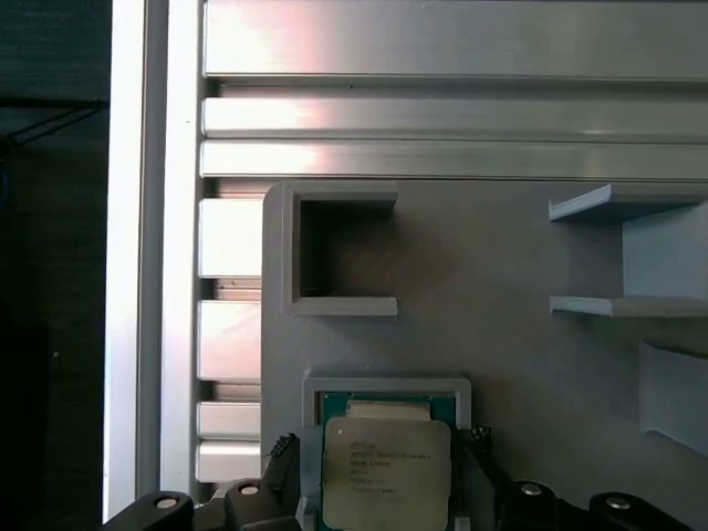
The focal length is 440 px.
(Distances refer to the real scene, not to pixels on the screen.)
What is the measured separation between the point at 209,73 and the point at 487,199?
119mm

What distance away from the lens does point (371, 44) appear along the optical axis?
0.17 m

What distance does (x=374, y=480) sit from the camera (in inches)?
5.79

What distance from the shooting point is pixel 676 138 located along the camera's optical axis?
6.64 inches

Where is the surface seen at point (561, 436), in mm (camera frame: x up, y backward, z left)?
(-62, -162, -78)

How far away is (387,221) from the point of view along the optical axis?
16.4 cm

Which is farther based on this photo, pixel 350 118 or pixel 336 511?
pixel 350 118

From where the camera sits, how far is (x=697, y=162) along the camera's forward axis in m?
0.17

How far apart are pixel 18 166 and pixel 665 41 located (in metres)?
1.27

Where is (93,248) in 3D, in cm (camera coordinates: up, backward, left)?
(5.4, -101.9, 60.7)

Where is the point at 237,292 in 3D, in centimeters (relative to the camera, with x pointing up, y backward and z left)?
(-0.8, -17.4, 4.6)

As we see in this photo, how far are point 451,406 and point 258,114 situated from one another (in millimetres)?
132

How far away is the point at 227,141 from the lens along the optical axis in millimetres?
173

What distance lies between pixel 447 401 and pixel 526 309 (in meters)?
0.05

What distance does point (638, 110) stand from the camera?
169 millimetres

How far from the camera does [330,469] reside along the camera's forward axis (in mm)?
148

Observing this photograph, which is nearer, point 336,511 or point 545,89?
point 336,511

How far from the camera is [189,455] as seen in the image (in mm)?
171

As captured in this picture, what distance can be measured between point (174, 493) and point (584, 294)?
0.15 m

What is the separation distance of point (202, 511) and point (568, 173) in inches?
6.60

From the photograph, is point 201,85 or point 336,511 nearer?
point 336,511
